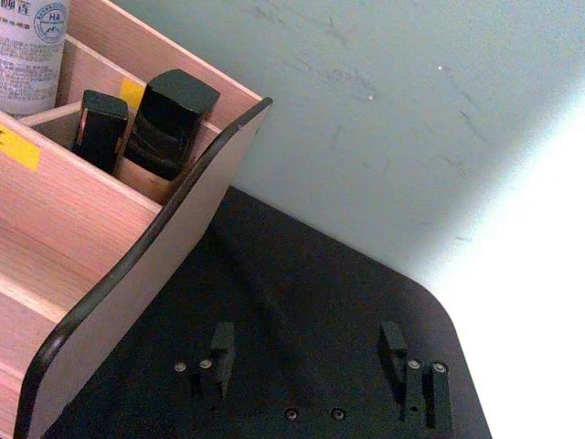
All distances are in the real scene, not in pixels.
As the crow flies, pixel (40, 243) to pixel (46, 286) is 27 mm.
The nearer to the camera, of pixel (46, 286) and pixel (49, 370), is pixel (49, 370).
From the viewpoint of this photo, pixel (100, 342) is 165 mm away.
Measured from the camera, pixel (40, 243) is 189 mm away.
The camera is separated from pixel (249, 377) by 246 mm.
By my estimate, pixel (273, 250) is 352 mm from the camera.
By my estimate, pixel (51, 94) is 190 mm from the camera.
